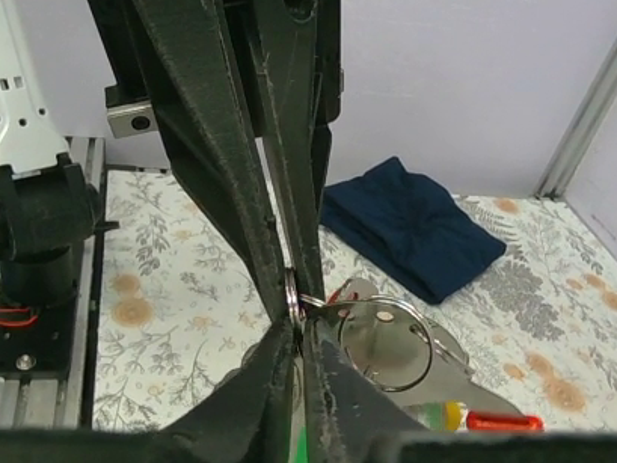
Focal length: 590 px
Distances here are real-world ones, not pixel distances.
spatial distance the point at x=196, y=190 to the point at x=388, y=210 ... 587 millimeters
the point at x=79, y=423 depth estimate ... 470 millimeters
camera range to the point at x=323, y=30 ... 175 millimeters
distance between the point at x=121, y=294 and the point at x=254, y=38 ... 490 millimeters
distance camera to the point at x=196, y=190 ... 188 millimeters
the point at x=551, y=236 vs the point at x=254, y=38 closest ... the point at x=254, y=38
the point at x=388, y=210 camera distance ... 758 millimeters
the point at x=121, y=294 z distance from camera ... 585 millimeters
